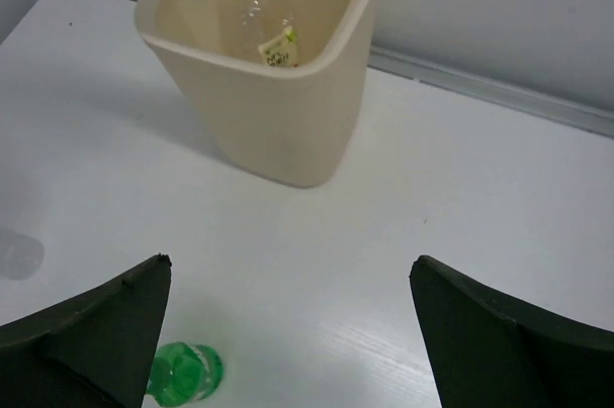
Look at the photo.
Query: From the wrist camera's view, on which side of the gripper, right or left, could another object sit without sharing the green bottle seen at x=184, y=373's side?
Result: Right
Query: From the camera's point of view, which way should the gripper move to reach the green bottle seen at x=184, y=373, left or right?
Result: Left
